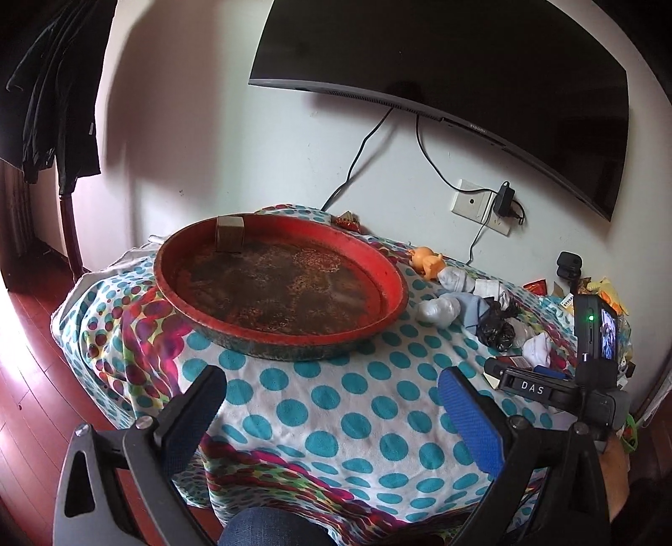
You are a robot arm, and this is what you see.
1. Between the point at (404, 381) and the point at (387, 75), which is at greater depth?
The point at (387, 75)
2. Find the distance between the point at (463, 159) and the camera.
19.4 inches
3. From the camera, how far is the point at (507, 116)?
13.4 inches
4. I'd like to know the distance between the point at (333, 439) and the point at (463, 159).
24.1 inches
5. What depth would a depth sensor at the camera report for the point at (276, 397)?
7.6 inches
6. Which lies at the greater depth: the point at (347, 308) or the point at (333, 439)?
The point at (347, 308)
7. How far is it from the point at (387, 75) over to the point at (404, 381)?
20.4 inches
